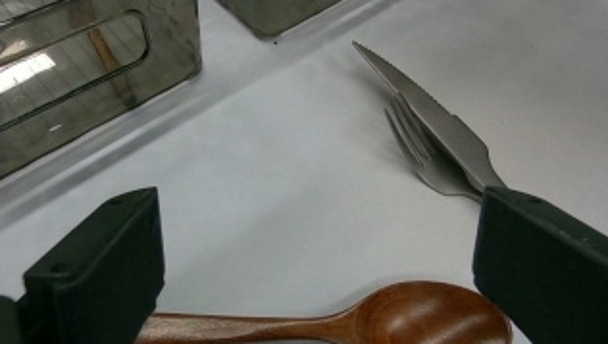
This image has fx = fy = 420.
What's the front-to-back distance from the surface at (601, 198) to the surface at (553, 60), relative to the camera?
~2.1 inches.
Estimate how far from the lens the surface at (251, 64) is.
~10.1 inches.
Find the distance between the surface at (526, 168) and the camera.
~9.6 inches.
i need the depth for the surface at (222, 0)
~10.8 inches.
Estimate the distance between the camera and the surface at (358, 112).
~9.8 inches.
